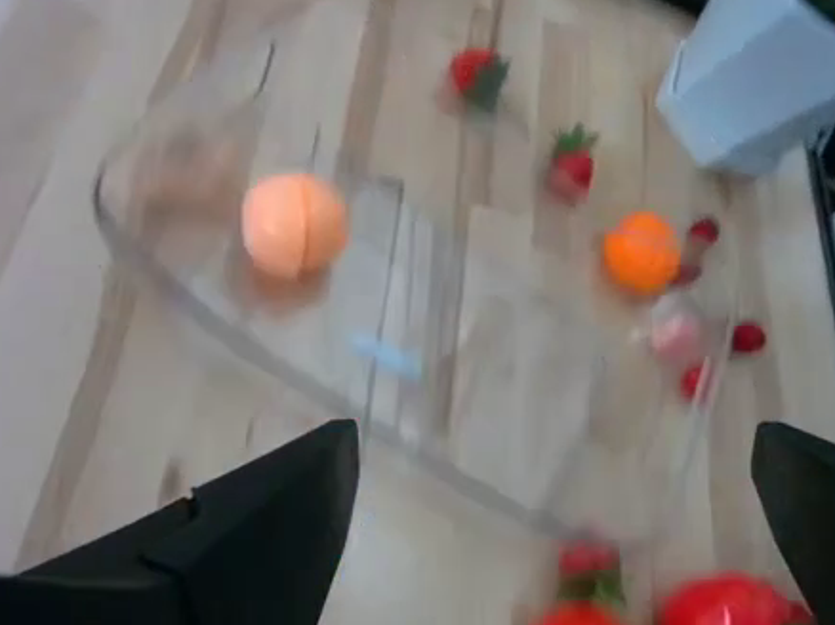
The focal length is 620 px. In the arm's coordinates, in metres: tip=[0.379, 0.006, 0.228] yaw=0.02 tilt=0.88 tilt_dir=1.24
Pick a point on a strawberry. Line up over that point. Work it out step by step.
Strawberry: at (570, 168)
Where the gripper would land: (349, 571)
Gap right in the image ≈ 0.113 m
Gap up in the image ≈ 0.256 m
Image right, in the arm's axes = (cos(yaw), sin(yaw)) = (cos(0.02), sin(0.02)) = (1.000, 0.020)
Image up, in the arm's axes = (-sin(yaw), cos(yaw)) = (-0.020, 1.000)
Move = gap right · image right + gap up · image up = 0.113 · (1.000, 0.020) + 0.256 · (-0.020, 1.000) = (0.108, 0.258) m
Target = tip + move = (0.379, 0.006) + (0.108, 0.258) = (0.487, 0.264) m
Length of the move = √(0.108² + 0.258²) = 0.280 m
Lined up to begin with (within 0.02 m)? 0.280 ≥ 0.02, so no
